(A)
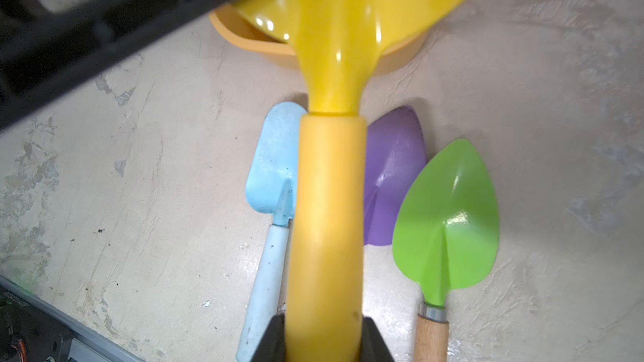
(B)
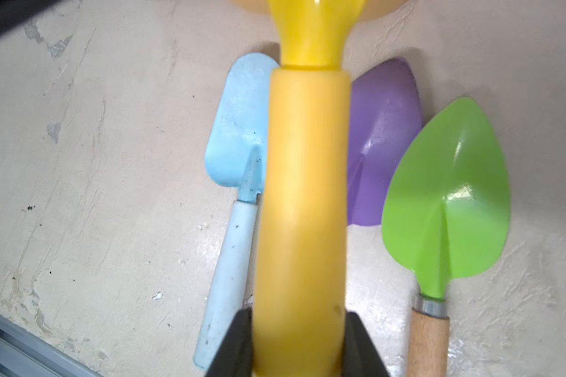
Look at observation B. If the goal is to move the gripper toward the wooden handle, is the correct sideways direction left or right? right
